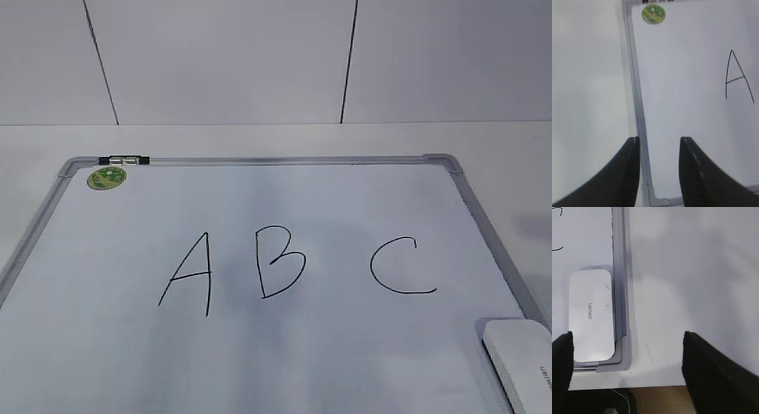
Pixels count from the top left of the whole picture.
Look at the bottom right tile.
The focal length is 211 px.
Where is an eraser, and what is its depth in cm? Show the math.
Pixel: (592, 315)
Endpoints: (588, 270), (592, 361)
Size in the image = sqrt((592 - 588)^2 + (361 - 270)^2) = 91 px
True size: about 13.3 cm
Distance = focal length * true size / size in the image = 211 * 13.3 / 91 = 30.8 cm
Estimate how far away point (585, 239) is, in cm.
35.9
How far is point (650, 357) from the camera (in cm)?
31.9
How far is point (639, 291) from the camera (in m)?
0.34
